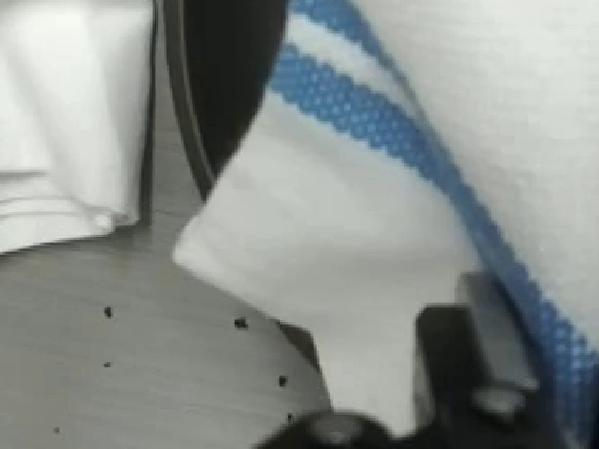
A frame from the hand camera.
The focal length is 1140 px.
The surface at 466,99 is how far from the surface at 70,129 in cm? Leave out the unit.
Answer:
29.8
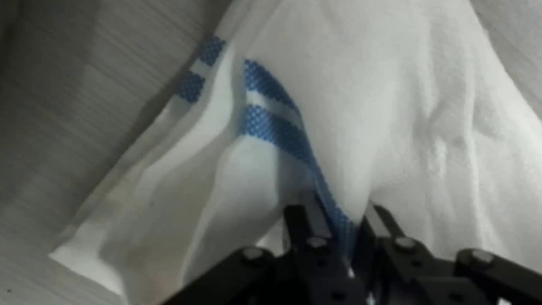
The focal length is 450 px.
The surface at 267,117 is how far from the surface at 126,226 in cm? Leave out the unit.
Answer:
7.0
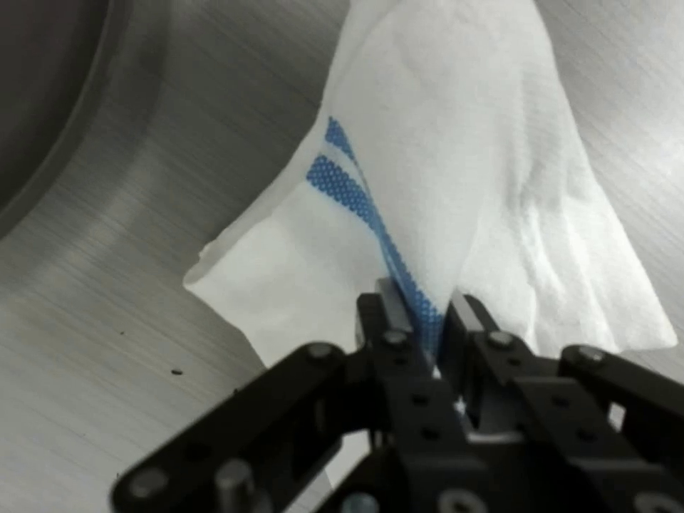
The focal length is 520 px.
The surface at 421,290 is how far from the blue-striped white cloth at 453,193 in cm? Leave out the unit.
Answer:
3.0
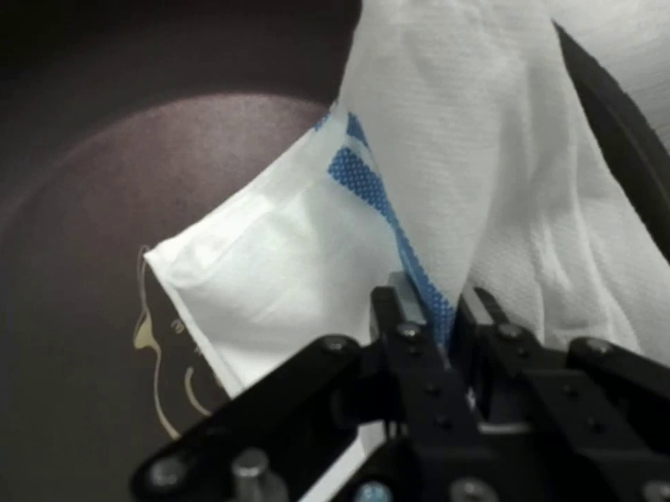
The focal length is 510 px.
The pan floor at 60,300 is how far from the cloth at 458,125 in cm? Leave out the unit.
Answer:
17.8
